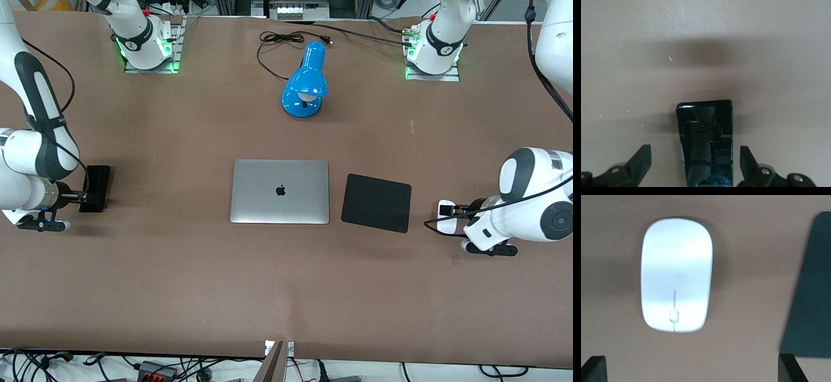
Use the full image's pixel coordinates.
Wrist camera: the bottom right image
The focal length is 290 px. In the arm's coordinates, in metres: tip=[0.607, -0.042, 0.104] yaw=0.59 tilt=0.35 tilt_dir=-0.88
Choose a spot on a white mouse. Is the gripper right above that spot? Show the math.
White mouse: at (677, 285)
Where the gripper would land: (695, 276)
Offset right in the picture: about -0.015 m
Offset up in the picture: about -0.007 m
Picture right, in the arm's axes = (cos(yaw), sin(yaw)) = (cos(0.59), sin(0.59)) = (0.831, 0.556)
Picture up, in the arm's axes = (-sin(yaw), cos(yaw)) = (-0.556, 0.831)
Move = offset right * picture right + offset up * picture up = -0.015 * (0.831, 0.556) + (-0.007) * (-0.556, 0.831) = (-0.009, -0.014) m
Target = tip + move = (0.607, -0.042) + (-0.009, -0.014) = (0.598, -0.056) m
Length of the move = sqrt((-0.009)^2 + (-0.014)^2) = 0.017 m
Lined up (within 0.02 m)? 0.017 < 0.02, so yes
